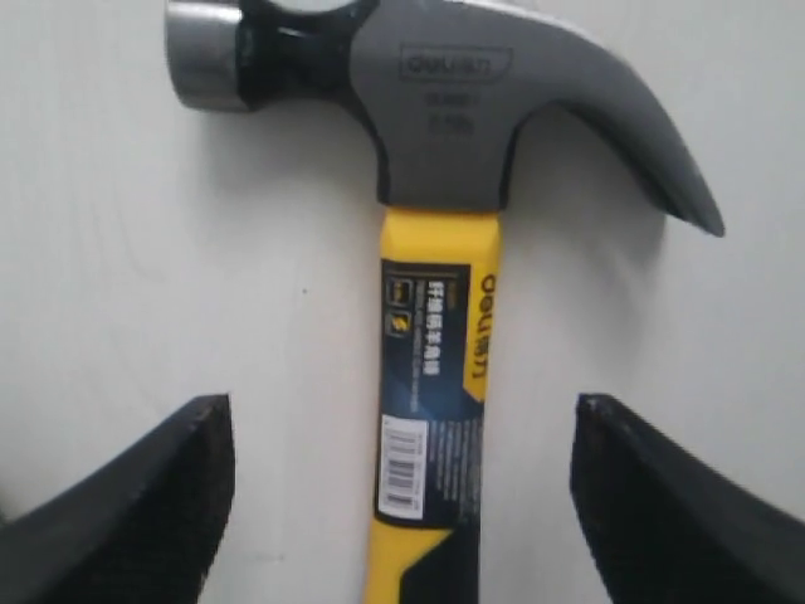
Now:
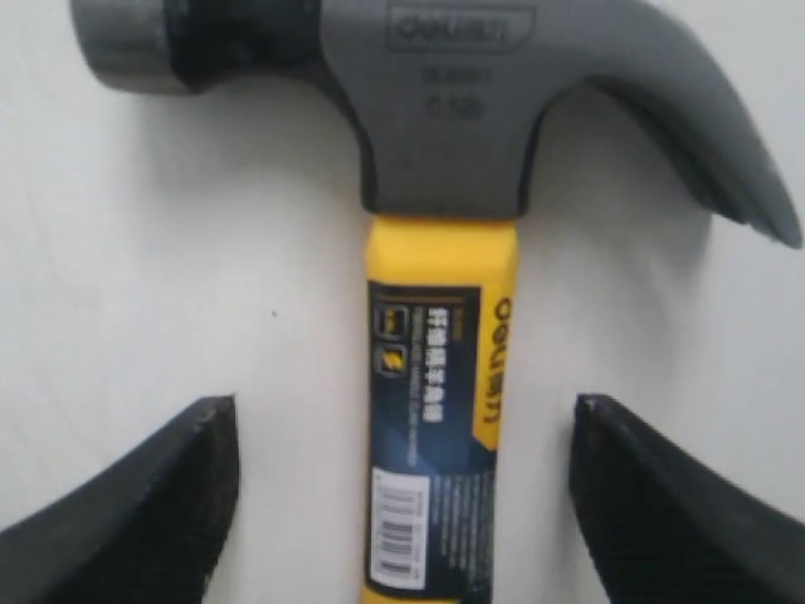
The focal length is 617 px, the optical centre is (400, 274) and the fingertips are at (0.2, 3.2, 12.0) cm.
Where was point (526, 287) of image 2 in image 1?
[511, 277]
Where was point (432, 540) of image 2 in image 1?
[429, 476]
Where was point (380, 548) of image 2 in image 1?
[387, 483]
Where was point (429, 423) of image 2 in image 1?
[428, 376]
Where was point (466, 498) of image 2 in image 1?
[457, 441]
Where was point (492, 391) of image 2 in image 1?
[479, 351]
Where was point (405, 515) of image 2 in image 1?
[408, 454]
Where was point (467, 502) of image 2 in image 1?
[458, 444]
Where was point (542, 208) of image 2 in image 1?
[523, 208]
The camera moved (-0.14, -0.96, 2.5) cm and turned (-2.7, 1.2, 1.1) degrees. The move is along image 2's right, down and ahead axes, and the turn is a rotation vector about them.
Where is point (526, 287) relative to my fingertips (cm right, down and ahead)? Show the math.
In image 1: (511, 277)
Lens distortion: small
With the camera's turn undone = (511, 277) rotated by (2.7, -1.2, -1.1) degrees = (498, 246)
Disparity in y = 246 − 287 = -41 px
Pixels from centre = 246 − 274 = -28 px
Depth = (focal length × move down − pixels from centre × move ahead) ÷ disparity = (617 × (-0.96) − (-28) × 2.5) ÷ (-41) = (-592.32 − (-70)) ÷ (-41) = -522.32 ÷ (-41) = 12.7 cm
Right of the camera = (x − centre x) × depth ÷ focal length = (526 − 400) × 12.7 ÷ 617 = 2.6 cm
Down from the camera = (y − centre y) × depth ÷ focal length = (287 − 274) × 12.7 ÷ 617 = 0.3 cm
From the fingertips = (right, down, depth) − fingertips = (2.6, 0.3, 12.7) − (0.2, 3.2, 12.0) = (2.4, -2.9, 0.7) cm
Is that point where the fingertips would close? no
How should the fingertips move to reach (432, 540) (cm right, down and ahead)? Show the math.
In image 1: (429, 476)
Lens distortion: small
With the camera's turn undone = (429, 476) rotated by (2.7, -1.2, -1.1) degrees = (419, 444)
Disparity in y = 444 − 540 = -96 px
Pixels from centre = 444 − 274 = 170 px
Depth = (focal length × move down − pixels from centre × move ahead) ÷ disparity = (617 × (-0.96) − 170 × 2.5) ÷ (-96) = (-592.32 − 425) ÷ (-96) = -1017.32 ÷ (-96) = 10.6 cm
Right of the camera = (x − centre x) × depth ÷ focal length = (432 − 400) × 10.6 ÷ 617 = 0.5 cm
Down from the camera = (y − centre y) × depth ÷ focal length = (540 − 274) × 10.6 ÷ 617 = 4.6 cm
From the fingertips = (right, down, depth) − fingertips = (0.5, 4.6, 10.6) − (0.2, 3.2, 12.0) = (0.3, 1.4, -1.4) cm
Is that point where the fingertips would close? yes
